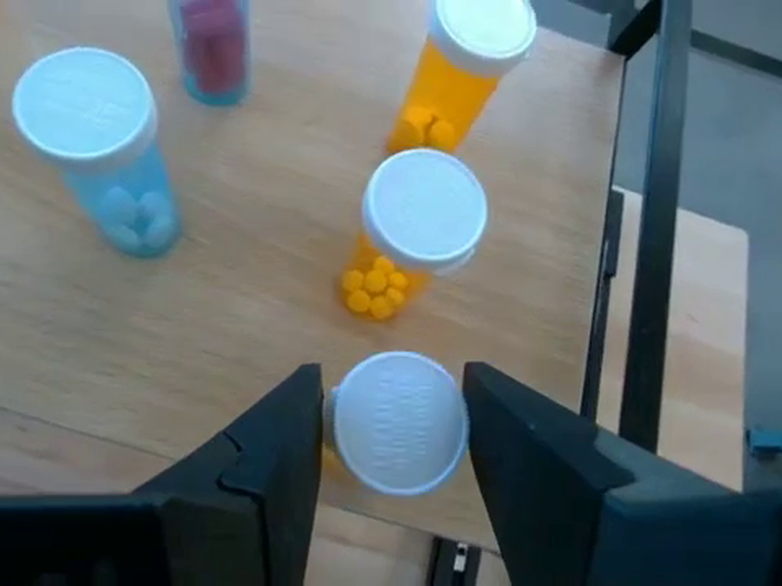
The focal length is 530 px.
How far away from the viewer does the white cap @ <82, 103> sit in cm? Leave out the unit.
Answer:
10.6
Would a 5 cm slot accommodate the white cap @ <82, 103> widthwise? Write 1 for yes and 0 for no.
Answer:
1
